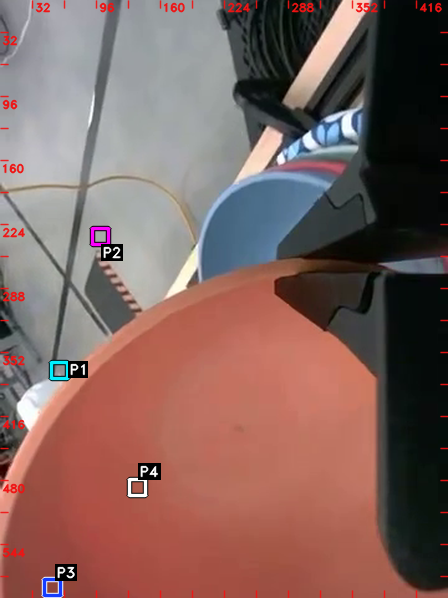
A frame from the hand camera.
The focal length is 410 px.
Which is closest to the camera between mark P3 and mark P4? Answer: mark P3
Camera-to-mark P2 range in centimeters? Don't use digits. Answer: two hundred twenty-seven centimetres
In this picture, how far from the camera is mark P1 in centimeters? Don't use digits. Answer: three hundred sixty-eight centimetres
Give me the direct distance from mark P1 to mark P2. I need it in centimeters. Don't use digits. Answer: one hundred ninety-two centimetres
